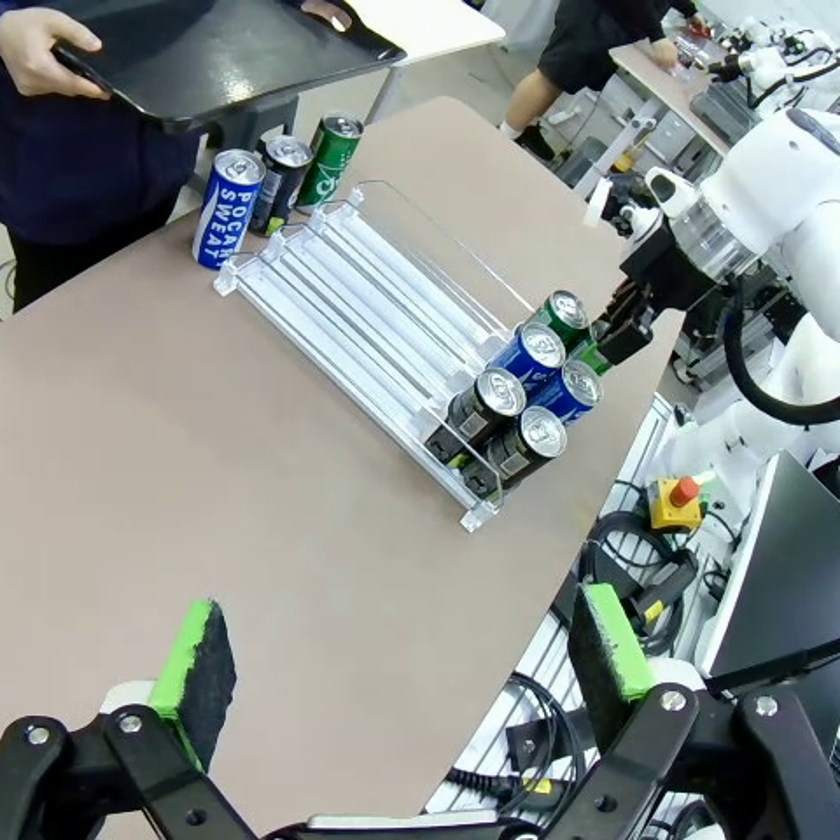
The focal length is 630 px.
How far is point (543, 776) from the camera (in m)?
0.669
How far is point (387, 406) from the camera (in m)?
0.664
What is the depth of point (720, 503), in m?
0.957
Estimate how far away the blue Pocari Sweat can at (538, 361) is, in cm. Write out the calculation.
Actual size ≈ 5.3 cm
Edges: (511, 341), (554, 373)
Size in pixels = √((554 − 511)² + (373 − 341)²) = 54 px
Depth = focal length × actual size ÷ size in pixels = 630 × 5.3 ÷ 54 = 61.8 cm
